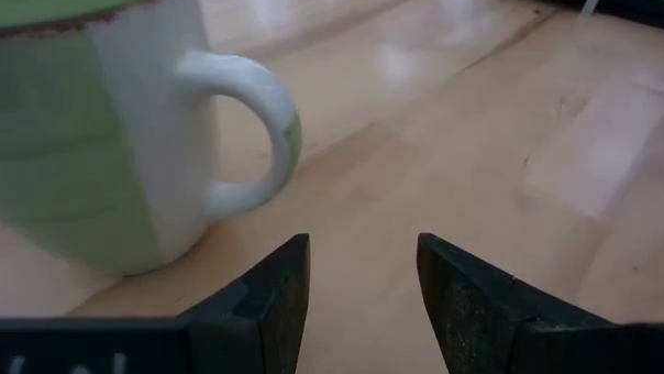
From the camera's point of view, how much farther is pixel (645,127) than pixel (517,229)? 73 mm
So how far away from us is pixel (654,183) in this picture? 207 mm
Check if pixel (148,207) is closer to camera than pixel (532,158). yes
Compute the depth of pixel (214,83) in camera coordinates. 96 mm
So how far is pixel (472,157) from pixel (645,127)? 147 mm
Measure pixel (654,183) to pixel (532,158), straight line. 71 mm
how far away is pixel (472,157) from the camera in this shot 214 mm
